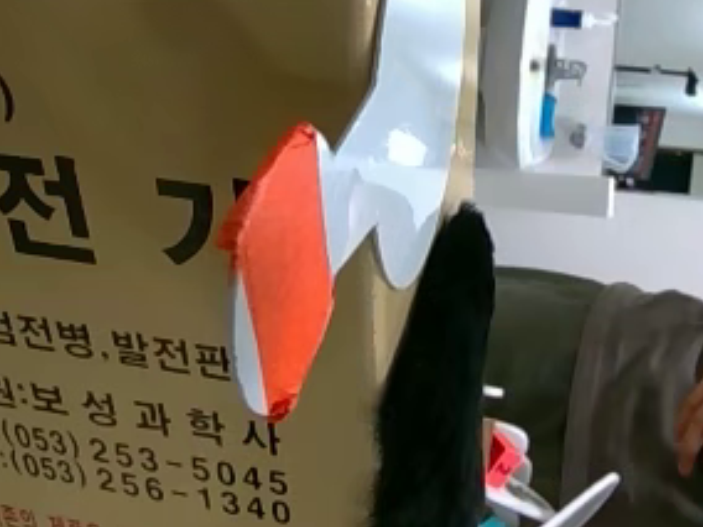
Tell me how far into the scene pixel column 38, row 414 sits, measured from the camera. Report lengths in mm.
186
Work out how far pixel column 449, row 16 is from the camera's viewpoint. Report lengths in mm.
165
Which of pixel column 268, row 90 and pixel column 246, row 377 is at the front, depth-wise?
pixel column 246, row 377
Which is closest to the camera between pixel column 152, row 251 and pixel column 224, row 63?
pixel column 224, row 63
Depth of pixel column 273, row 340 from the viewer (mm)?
102
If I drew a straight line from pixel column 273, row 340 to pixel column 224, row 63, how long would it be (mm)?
45
